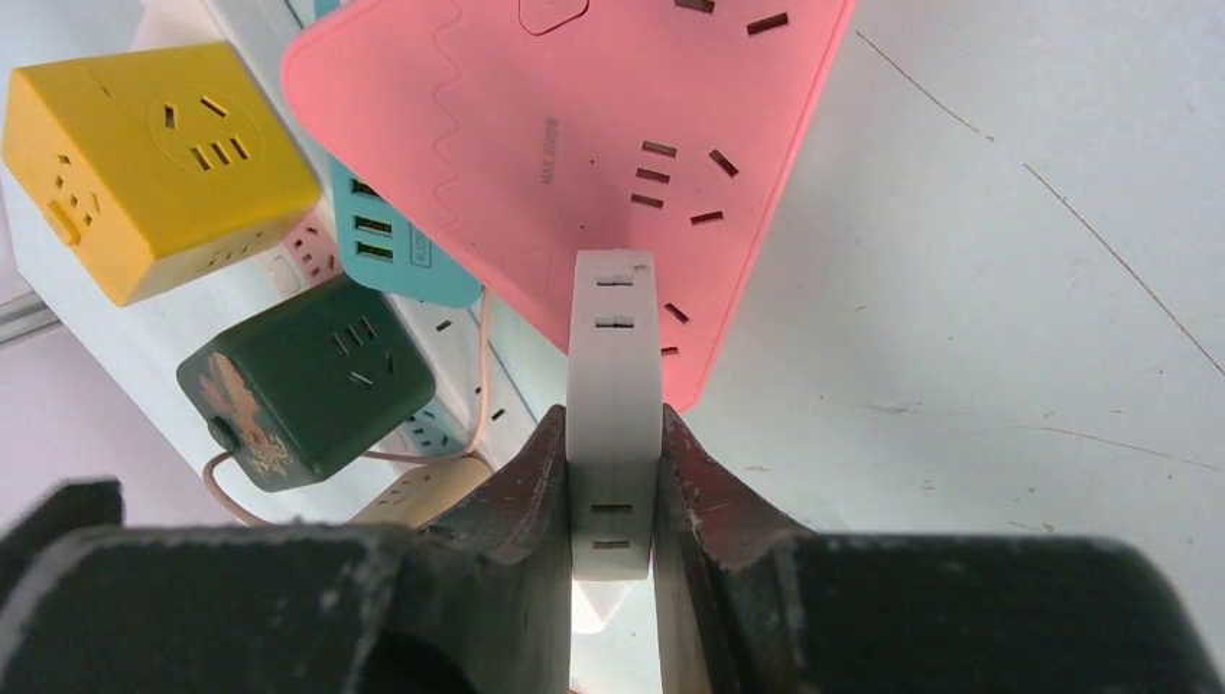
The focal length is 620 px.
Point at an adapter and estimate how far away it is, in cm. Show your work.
Pixel: (163, 174)
Opposite edges: (48, 220), (256, 85)
Apparent size = sqrt((256 - 48)^2 + (220 - 85)^2) = 248 px
Real size ≈ 7.2 cm
Depth = focal length * real size / apparent size = 620 * 7.2 / 248 = 18.0 cm
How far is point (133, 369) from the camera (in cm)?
50.8
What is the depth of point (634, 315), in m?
0.12
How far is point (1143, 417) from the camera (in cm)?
14.2
